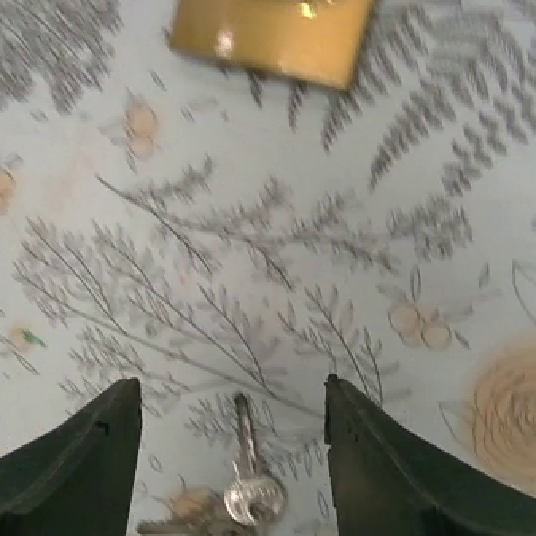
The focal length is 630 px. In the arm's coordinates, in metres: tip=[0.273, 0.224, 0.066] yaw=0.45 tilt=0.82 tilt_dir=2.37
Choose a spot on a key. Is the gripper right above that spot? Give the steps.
Key: at (256, 497)
Going straight down, the gripper lands at: (292, 353)
Offset right in the image ≈ -0.012 m
Offset up in the image ≈ -0.050 m
Image right, in the arm's axes = (cos(yaw), sin(yaw)) = (cos(0.45), sin(0.45)) = (0.900, 0.435)
Image up, in the arm's axes = (-sin(yaw), cos(yaw)) = (-0.435, 0.900)
Move = offset right * image right + offset up * image up = -0.012 * (0.900, 0.435) + (-0.050) * (-0.435, 0.900) = (0.011, -0.050) m
Target = tip + move = (0.273, 0.224) + (0.011, -0.050) = (0.284, 0.174) m
Length of the move = sqrt(0.011^2 + (-0.050)^2) = 0.051 m
Lined up (within 0.02 m)? 0.051 >= 0.02, so no
